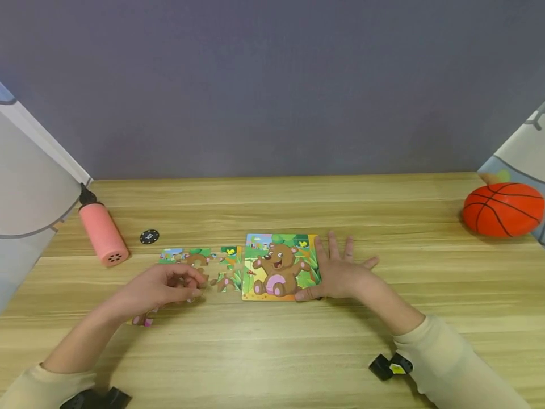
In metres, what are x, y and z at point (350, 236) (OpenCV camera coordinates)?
(0.162, 0.074, 0.529)

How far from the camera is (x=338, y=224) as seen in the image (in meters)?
0.556

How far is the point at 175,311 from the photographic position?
43.0cm

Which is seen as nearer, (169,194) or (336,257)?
(336,257)

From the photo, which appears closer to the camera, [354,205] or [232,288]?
[232,288]

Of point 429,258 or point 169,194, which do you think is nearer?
point 429,258

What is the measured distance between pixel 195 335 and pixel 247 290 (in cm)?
11.0

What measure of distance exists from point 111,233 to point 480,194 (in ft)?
2.367

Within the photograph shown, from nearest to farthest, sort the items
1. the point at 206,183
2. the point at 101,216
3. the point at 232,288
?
1. the point at 232,288
2. the point at 101,216
3. the point at 206,183

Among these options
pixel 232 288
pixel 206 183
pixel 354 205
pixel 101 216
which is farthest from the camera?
pixel 206 183

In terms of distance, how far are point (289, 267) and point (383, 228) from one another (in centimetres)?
22.7

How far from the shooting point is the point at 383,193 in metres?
0.630

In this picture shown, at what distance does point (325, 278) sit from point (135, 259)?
14.36 inches

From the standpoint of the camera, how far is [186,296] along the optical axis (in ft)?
1.310

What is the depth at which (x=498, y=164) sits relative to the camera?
1.998 ft

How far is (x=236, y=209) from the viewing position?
1.924 ft

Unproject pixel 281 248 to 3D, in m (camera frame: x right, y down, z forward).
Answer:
(0.019, 0.097, 0.512)

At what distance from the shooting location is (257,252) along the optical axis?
0.507 meters

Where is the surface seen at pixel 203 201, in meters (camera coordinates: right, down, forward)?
(-0.163, -0.008, 0.610)

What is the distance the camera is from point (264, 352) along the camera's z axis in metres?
0.392

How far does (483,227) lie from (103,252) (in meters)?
0.717

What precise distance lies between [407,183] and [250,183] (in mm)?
402

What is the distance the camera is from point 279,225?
1.807 ft
